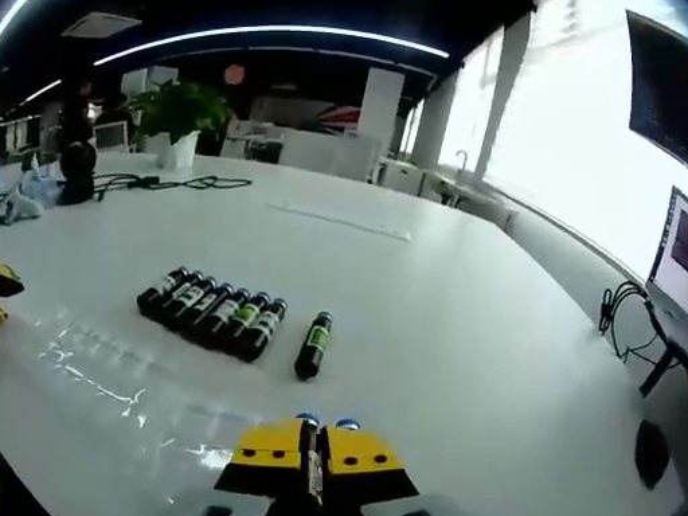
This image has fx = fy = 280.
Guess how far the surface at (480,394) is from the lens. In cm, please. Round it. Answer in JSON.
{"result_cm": 21}
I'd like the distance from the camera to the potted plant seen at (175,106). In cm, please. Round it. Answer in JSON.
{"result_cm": 68}
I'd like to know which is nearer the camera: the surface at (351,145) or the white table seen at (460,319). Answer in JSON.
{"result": "white table seen at (460,319)"}
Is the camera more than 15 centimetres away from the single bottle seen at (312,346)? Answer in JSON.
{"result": true}
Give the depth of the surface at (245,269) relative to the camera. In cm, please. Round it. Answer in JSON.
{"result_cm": 32}
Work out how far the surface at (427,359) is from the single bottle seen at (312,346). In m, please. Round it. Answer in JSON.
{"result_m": 0.11}
